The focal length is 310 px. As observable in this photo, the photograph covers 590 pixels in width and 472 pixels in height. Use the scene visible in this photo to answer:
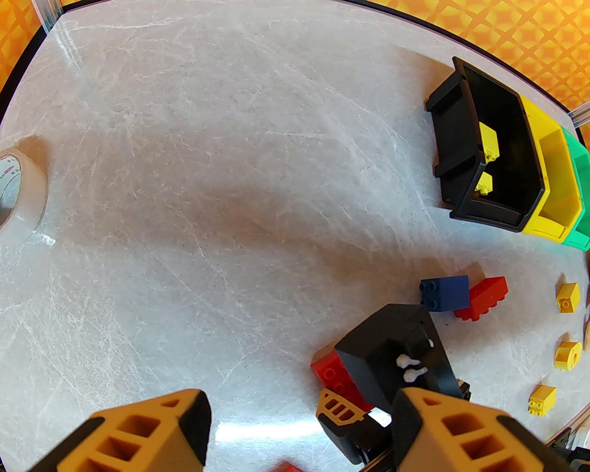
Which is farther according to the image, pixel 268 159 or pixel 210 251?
pixel 268 159

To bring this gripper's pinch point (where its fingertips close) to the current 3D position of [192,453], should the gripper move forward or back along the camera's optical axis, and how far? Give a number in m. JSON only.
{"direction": "back", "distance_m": 0.023}

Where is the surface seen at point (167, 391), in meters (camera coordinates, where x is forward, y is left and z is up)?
(0.225, 0.108, -0.122)

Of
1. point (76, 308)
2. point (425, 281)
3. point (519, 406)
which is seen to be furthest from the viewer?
point (519, 406)

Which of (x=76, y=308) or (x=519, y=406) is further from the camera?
(x=519, y=406)

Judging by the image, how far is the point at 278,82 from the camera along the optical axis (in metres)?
0.289

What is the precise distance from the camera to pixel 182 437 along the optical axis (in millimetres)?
64

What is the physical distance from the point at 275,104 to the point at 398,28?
260 millimetres

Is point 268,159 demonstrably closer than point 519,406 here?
Yes

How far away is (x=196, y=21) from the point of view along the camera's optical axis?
285 millimetres

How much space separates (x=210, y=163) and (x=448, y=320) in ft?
0.919

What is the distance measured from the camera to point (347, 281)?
271mm

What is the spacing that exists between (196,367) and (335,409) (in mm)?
117

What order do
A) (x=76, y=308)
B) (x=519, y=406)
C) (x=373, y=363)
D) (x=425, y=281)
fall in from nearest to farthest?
(x=373, y=363), (x=76, y=308), (x=425, y=281), (x=519, y=406)

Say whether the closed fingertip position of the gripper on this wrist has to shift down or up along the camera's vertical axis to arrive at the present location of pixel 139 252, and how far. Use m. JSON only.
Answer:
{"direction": "up", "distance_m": 0.042}

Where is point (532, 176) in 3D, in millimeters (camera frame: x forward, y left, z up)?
(263, -273, 82)

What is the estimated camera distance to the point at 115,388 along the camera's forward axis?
21.5 centimetres

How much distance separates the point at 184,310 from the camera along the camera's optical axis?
24.0 cm

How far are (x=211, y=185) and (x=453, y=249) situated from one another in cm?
25.1

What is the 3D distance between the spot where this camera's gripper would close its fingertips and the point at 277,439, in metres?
0.192

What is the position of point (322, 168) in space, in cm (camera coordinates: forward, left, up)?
(28.3, -2.7, 7.4)

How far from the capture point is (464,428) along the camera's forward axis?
6.6cm

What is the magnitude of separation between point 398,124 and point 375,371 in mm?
278

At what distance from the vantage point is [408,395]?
0.082 meters

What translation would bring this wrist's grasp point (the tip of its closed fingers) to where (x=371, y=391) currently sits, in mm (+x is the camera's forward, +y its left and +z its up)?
(43, -42, -24)

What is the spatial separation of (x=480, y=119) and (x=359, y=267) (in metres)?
0.288

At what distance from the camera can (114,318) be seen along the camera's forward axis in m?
0.226
